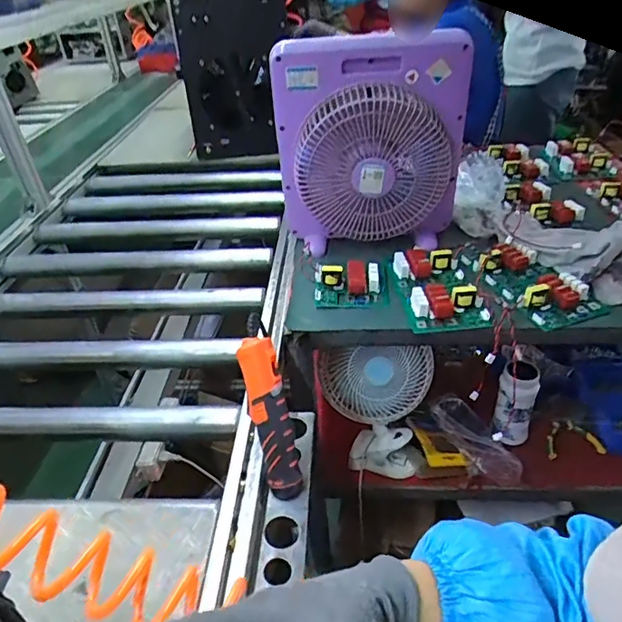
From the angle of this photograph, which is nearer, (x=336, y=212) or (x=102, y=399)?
(x=336, y=212)

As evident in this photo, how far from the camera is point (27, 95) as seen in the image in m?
2.032

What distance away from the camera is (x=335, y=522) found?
3.781ft

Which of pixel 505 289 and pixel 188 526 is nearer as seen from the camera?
pixel 188 526

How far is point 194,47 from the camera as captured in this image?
4.072 ft

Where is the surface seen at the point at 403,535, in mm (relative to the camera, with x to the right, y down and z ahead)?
(195, 472, 1072)

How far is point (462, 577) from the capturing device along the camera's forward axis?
337mm

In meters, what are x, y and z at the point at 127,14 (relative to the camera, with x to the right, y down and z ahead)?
(-0.872, -1.409, 2.421)

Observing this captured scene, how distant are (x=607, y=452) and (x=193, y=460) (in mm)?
805

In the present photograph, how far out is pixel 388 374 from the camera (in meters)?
0.918

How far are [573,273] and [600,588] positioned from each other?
58.9 centimetres

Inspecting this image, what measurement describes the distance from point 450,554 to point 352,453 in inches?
27.39

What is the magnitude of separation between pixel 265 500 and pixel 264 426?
8.8cm

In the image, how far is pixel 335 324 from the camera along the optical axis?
0.772 meters

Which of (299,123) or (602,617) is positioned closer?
(602,617)

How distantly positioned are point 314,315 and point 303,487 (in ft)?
0.869

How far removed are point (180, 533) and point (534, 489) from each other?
29.33 inches

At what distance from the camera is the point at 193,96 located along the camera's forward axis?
4.319ft

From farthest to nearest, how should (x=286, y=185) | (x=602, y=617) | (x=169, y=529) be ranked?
(x=286, y=185) > (x=169, y=529) > (x=602, y=617)

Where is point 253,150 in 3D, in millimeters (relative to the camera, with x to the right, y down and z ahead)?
(-153, -425, 1355)

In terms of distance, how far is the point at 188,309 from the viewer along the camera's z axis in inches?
37.12

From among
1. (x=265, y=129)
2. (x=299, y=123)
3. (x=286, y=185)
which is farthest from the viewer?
(x=265, y=129)

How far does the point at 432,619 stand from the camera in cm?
33.3
